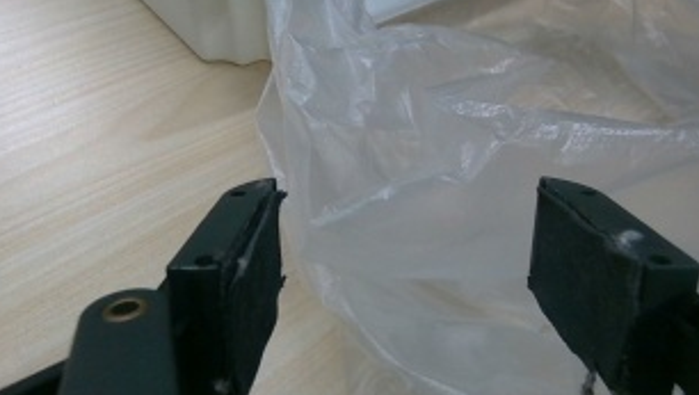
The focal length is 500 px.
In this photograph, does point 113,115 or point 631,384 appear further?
point 113,115

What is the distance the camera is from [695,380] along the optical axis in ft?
0.209

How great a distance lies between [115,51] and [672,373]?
0.304 metres

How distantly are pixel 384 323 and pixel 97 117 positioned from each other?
0.177 m

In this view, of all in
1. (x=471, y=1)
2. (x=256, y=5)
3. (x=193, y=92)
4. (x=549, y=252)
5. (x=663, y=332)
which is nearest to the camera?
(x=663, y=332)

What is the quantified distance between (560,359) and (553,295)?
0.312 ft

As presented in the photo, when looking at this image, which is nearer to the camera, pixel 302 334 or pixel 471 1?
pixel 302 334

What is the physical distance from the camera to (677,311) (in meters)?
0.067

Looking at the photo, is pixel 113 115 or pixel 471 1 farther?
pixel 471 1

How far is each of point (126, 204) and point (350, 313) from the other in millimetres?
108

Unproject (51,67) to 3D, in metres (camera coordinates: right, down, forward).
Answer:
(-0.164, -0.072, 0.273)

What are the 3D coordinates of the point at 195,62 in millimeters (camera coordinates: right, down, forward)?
(-89, -78, 284)

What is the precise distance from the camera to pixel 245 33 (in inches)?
10.14

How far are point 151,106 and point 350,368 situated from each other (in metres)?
0.170

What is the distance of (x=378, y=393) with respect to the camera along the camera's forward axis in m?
0.168

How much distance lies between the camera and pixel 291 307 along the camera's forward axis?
0.618 ft

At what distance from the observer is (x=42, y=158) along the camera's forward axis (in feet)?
0.751

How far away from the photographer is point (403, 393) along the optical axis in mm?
168

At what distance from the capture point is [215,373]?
0.074 m

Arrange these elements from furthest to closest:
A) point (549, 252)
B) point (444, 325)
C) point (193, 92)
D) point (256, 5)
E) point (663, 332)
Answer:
1. point (193, 92)
2. point (256, 5)
3. point (444, 325)
4. point (549, 252)
5. point (663, 332)

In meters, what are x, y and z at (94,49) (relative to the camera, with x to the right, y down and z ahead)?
(-0.147, -0.086, 0.287)

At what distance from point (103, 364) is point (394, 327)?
13.2 cm

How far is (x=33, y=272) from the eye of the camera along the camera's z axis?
19.1cm
